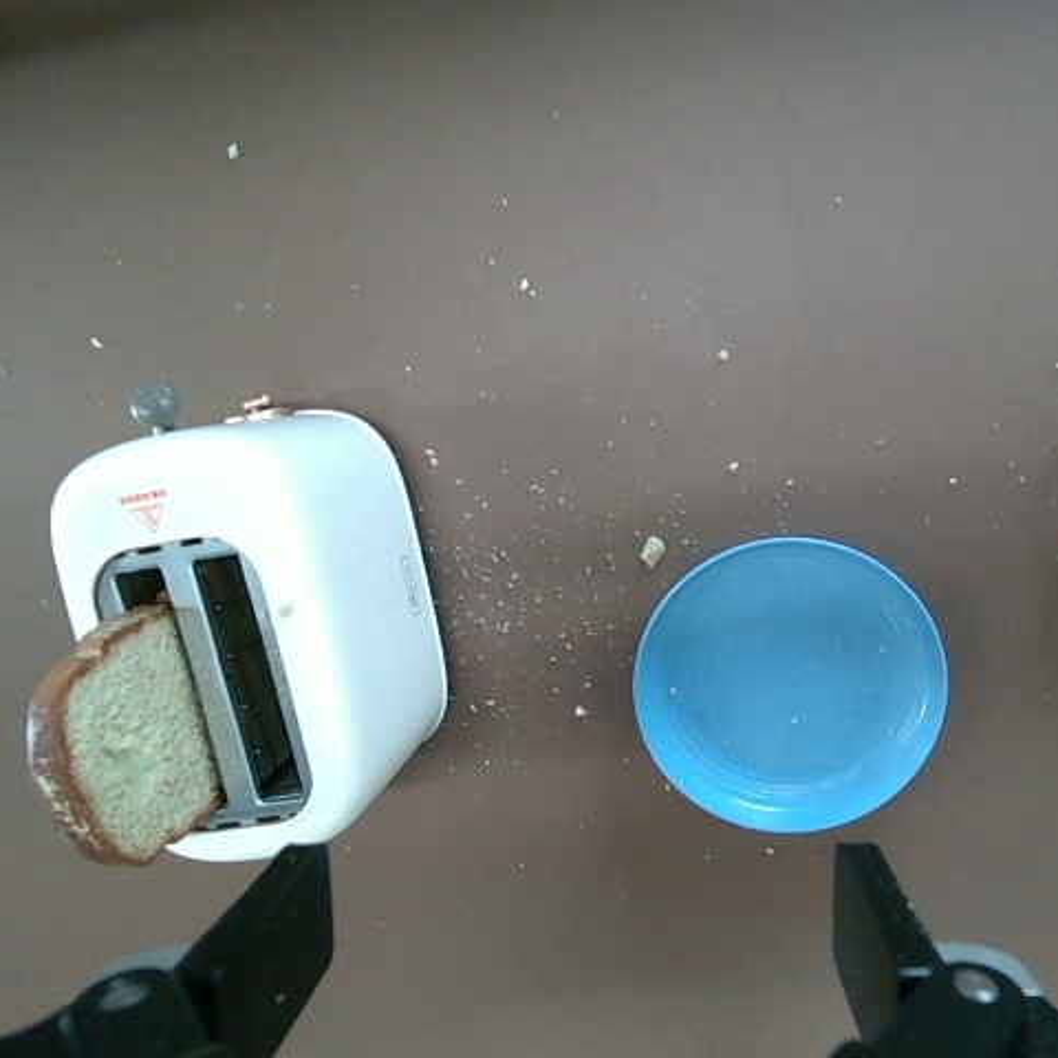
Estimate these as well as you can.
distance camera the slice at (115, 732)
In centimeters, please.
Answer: 38.1 cm
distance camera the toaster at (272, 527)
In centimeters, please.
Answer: 40.4 cm
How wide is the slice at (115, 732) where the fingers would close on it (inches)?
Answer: 3.3 in
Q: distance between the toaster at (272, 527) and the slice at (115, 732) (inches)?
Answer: 4.5 in
